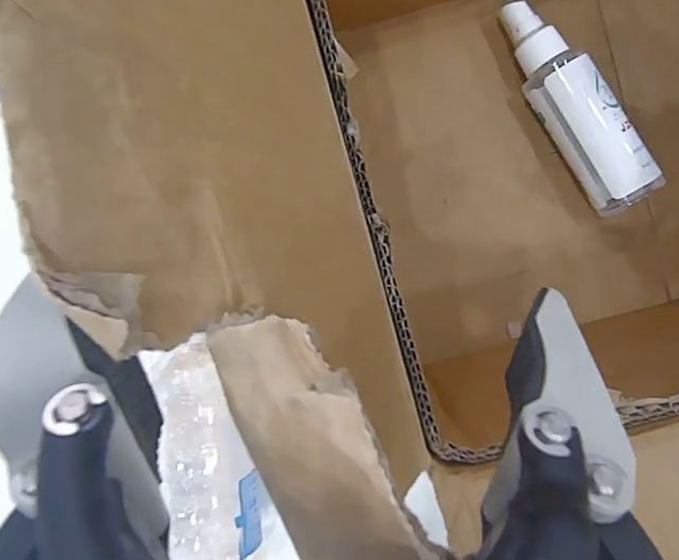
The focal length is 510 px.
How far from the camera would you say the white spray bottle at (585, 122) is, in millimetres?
The depth is 314 millimetres.
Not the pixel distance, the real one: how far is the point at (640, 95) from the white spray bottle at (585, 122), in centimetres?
That's roughly 6.8 centimetres.
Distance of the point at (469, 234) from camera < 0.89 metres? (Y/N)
Y
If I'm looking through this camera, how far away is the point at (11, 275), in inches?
The depth is 13.5 inches.
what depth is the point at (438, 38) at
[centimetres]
It's 35.7 centimetres away.
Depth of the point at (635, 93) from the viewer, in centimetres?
I'd estimate 34.6 centimetres.
